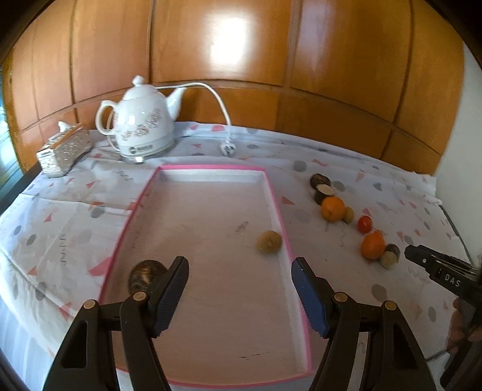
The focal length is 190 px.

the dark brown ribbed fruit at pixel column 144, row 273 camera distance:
6.0 inches
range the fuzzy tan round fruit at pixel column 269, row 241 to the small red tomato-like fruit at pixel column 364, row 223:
7.3 inches
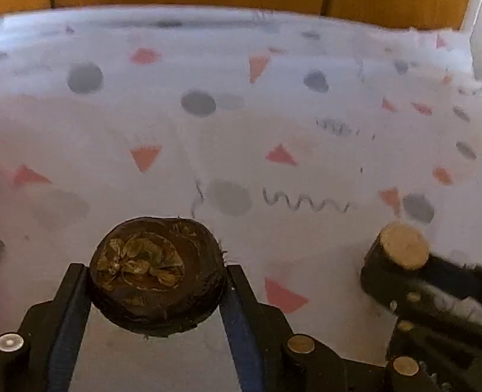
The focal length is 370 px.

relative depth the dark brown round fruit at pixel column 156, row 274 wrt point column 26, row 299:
-1.6 inches
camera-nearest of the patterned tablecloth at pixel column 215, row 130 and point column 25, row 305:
Point column 25, row 305
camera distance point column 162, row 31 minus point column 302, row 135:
2.8 inches
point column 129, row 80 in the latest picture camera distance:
11.5 inches
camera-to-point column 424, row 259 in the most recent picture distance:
7.8 inches
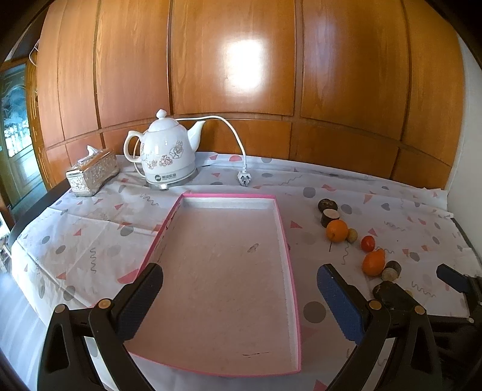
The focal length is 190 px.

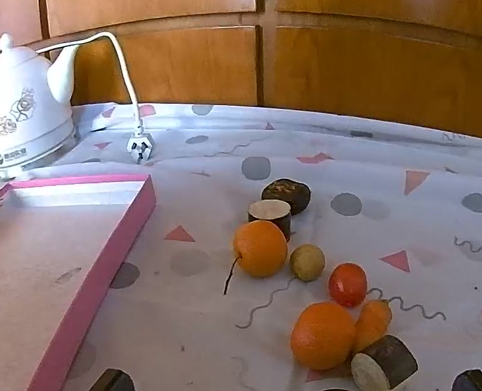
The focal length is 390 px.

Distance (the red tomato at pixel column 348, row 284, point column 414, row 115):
13.6 inches
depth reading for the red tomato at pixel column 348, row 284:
9.5 inches
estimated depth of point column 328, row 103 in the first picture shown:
16.3 inches
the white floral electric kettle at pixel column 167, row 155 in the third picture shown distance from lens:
16.0 inches
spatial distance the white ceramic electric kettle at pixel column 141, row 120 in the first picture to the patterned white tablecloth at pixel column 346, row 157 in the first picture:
22.1 inches
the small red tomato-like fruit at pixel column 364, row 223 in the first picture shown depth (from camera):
10.1 inches
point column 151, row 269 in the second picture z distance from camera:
4.3 inches
